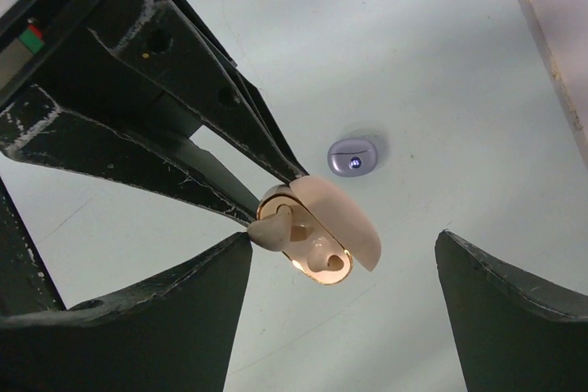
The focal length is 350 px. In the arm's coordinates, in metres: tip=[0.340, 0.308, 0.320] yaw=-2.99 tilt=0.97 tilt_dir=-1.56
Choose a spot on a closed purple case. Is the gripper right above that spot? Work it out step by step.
Closed purple case: at (354, 156)
Spot straight below the gripper: (343, 237)
Error right in the picture ≈ 0.067 m
Error up in the picture ≈ 0.088 m
Picture right, in the arm's axes = (cos(yaw), sin(yaw)) = (cos(-2.99), sin(-2.99)) = (-0.989, -0.151)
Picture up, in the arm's axes = (-sin(yaw), cos(yaw)) = (0.151, -0.989)
Move = error right * picture right + error up * picture up = 0.067 * (-0.989, -0.151) + 0.088 * (0.151, -0.989) = (-0.053, -0.097) m
New position = tip + move = (0.340, 0.308) + (-0.053, -0.097) = (0.287, 0.211) m
Length of the move = sqrt((-0.053)^2 + (-0.097)^2) = 0.111 m
Lined up (within 0.02 m)? 0.111 >= 0.02, so no
